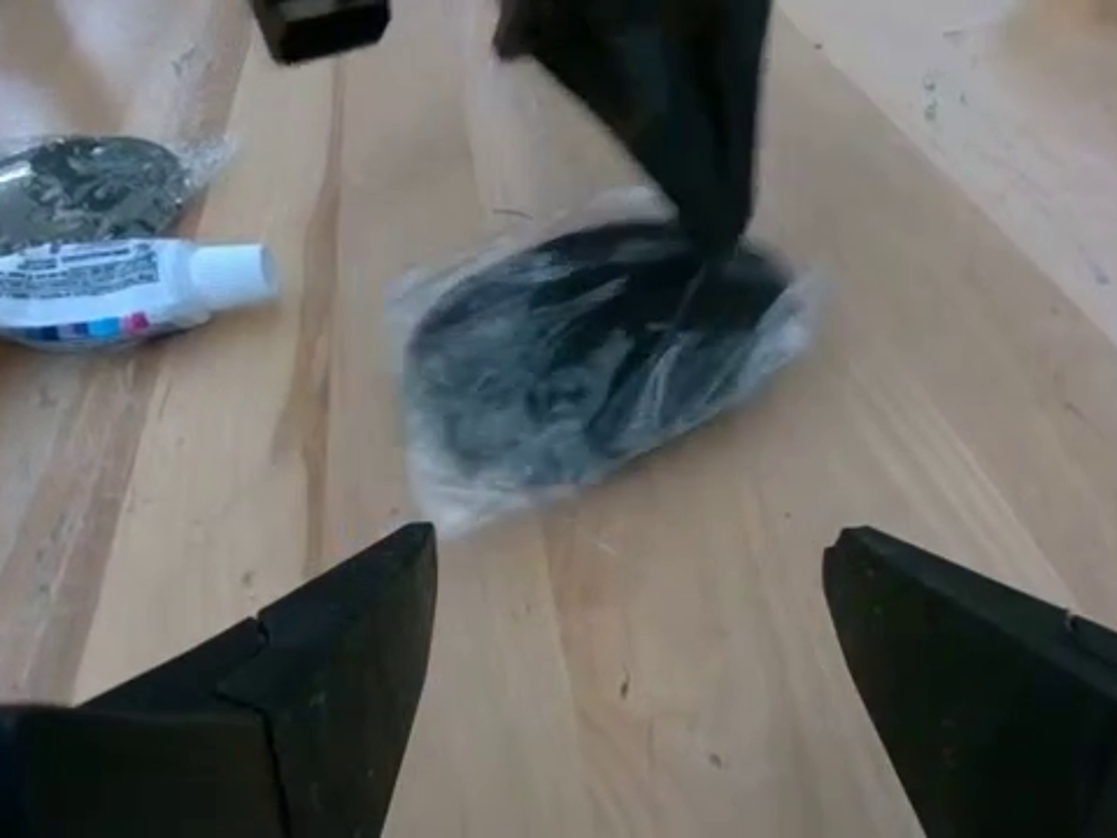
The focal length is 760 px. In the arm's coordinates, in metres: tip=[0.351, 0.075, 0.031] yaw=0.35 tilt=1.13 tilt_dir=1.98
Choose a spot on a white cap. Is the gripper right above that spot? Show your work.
White cap: pixel (233, 280)
Spot straight below the gripper: (642, 671)
Offset right in the image ~ -0.099 m
Offset up in the image ~ 0.108 m
Image right, in the arm's axes = (cos(yaw), sin(yaw)) = (cos(0.35), sin(0.35)) = (0.939, 0.343)
Image up, in the arm's axes = (-sin(yaw), cos(yaw)) = (-0.343, 0.939)
Move = offset right * image right + offset up * image up = -0.099 * (0.939, 0.343) + 0.108 * (-0.343, 0.939) = (-0.130, 0.067) m
New position = tip + move = (0.351, 0.075) + (-0.130, 0.067) = (0.221, 0.142) m
Distance to move = sqrt((-0.130)**2 + 0.067**2) = 0.146 m
Lined up (within 0.02 m)? 0.146 >= 0.02, so no
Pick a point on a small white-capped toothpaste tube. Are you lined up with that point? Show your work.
Small white-capped toothpaste tube: pixel (103, 292)
Spot straight below the gripper: (642, 671)
Offset right in the image ~ -0.132 m
Offset up in the image ~ 0.100 m
Image right, in the arm's axes = (cos(yaw), sin(yaw)) = (cos(0.35), sin(0.35)) = (0.939, 0.343)
Image up, in the arm's axes = (-sin(yaw), cos(yaw)) = (-0.343, 0.939)
Move = offset right * image right + offset up * image up = -0.132 * (0.939, 0.343) + 0.100 * (-0.343, 0.939) = (-0.158, 0.049) m
New position = tip + move = (0.351, 0.075) + (-0.158, 0.049) = (0.193, 0.124) m
Distance to move = sqrt((-0.158)**2 + 0.049**2) = 0.165 m
Lined up (within 0.02 m)? 0.165 >= 0.02, so no
